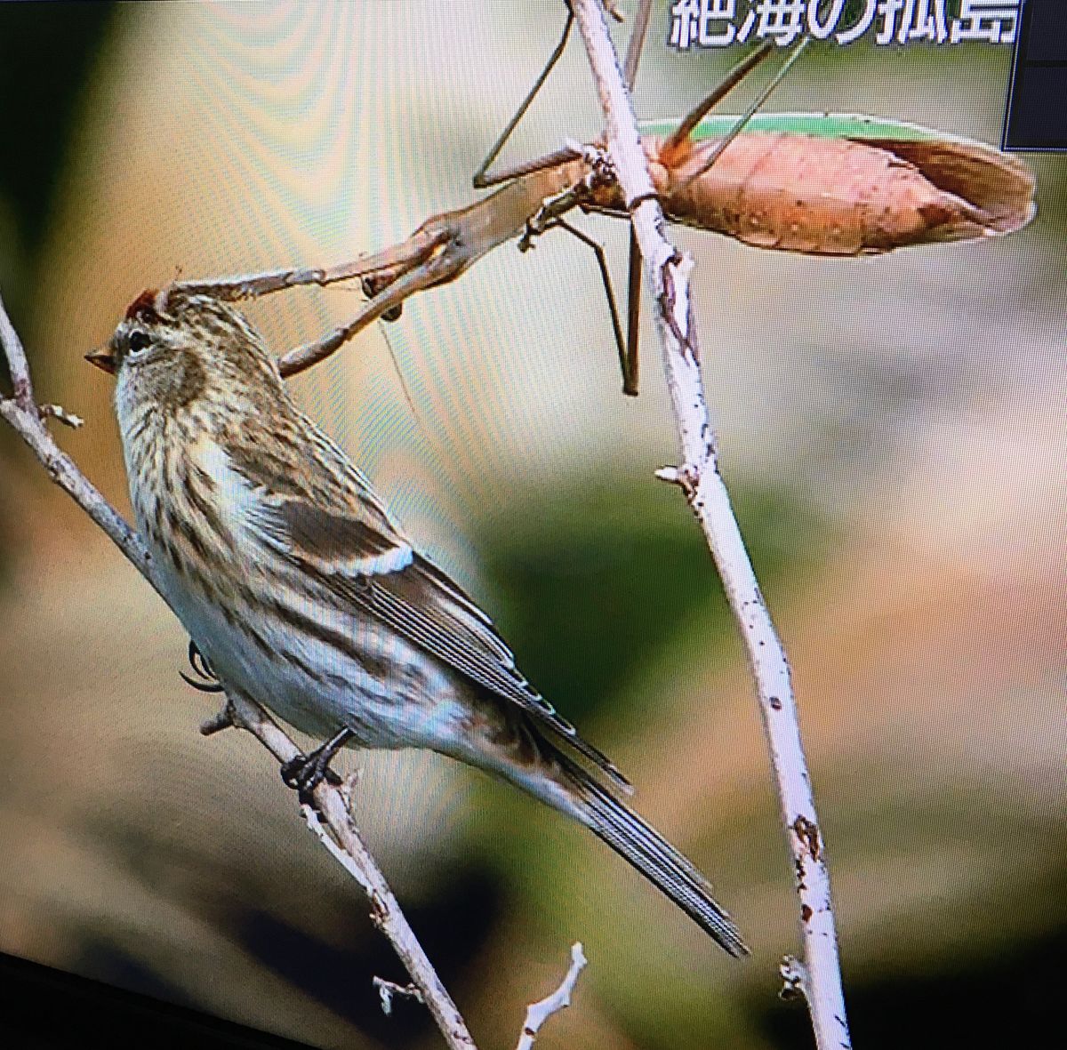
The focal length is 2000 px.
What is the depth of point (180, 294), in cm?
29.9
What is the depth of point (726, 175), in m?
0.262
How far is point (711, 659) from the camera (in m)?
0.269
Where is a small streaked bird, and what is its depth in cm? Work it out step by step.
Location: (334, 581)
Opposite edges: (100, 352), (729, 949)
Size in the image = sqrt((729 - 100)**2 + (949 - 352)**2) = 867 px
Real size ~ 12.5 cm
Distance from the camera = focal length * real size / size in the image = 2000 * 12.5 / 867 = 28.8 cm
